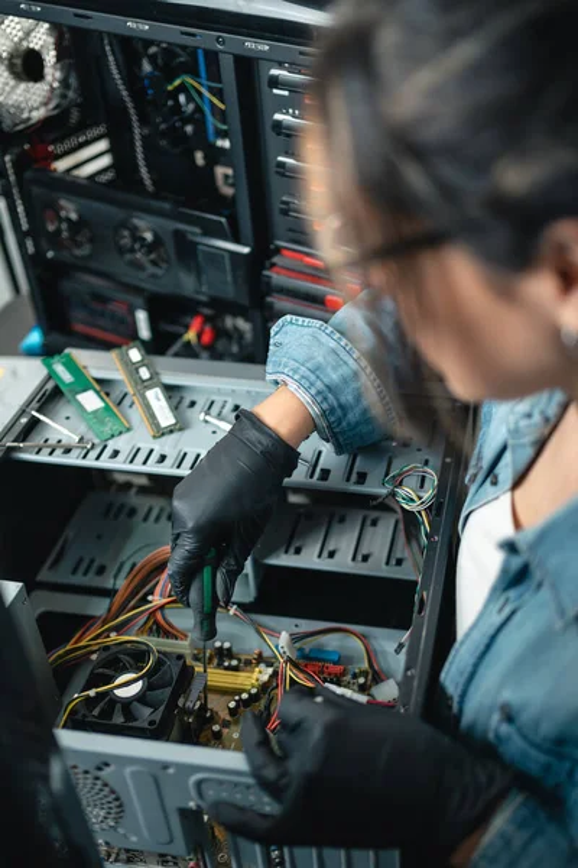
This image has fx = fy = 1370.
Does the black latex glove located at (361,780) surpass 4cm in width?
yes
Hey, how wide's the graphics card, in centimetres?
approximately 9.5cm
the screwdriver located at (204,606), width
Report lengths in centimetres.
approximately 2.4cm
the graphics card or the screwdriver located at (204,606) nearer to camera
the screwdriver
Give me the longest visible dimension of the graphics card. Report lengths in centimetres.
approximately 25.9cm
